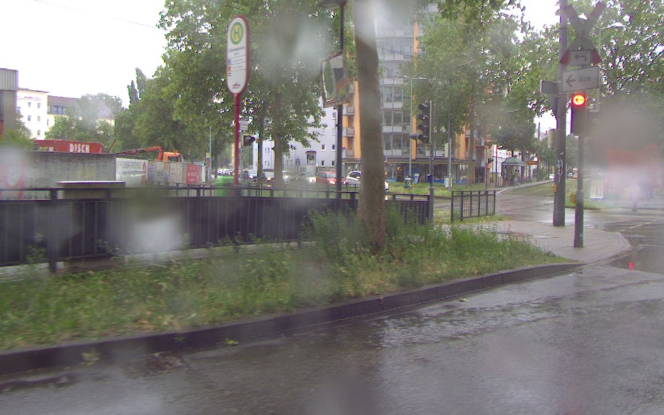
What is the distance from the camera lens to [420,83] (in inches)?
2311

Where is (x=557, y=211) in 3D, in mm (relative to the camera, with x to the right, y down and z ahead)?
(6827, 99, 18226)

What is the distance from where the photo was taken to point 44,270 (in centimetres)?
624

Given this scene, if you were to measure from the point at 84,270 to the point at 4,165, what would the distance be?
37.5ft

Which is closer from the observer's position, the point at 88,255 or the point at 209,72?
the point at 88,255

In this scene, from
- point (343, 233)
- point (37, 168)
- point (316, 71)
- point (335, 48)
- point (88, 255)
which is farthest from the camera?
point (37, 168)

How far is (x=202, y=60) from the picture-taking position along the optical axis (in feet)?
88.8

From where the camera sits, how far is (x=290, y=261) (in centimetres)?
736

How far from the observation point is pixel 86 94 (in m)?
59.3

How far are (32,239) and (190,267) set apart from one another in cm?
186

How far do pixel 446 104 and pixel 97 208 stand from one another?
5077cm

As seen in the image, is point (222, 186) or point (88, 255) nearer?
point (88, 255)

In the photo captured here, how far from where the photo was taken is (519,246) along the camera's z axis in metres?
10.6

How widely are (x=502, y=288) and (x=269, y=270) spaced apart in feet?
10.2

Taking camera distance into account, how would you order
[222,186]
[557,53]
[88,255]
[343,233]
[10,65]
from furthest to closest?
[10,65], [557,53], [222,186], [343,233], [88,255]

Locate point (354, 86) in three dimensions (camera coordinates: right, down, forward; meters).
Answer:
(0.33, -1.75, 8.52)

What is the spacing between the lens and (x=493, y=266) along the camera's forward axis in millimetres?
8435

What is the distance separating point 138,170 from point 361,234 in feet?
60.9

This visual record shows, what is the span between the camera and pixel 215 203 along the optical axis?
329 inches

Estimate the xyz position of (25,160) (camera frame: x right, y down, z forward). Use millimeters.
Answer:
(-9382, -1370, 16449)

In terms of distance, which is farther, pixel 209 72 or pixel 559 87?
pixel 209 72

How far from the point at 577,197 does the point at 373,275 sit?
24.6 meters

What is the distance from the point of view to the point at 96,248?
276 inches
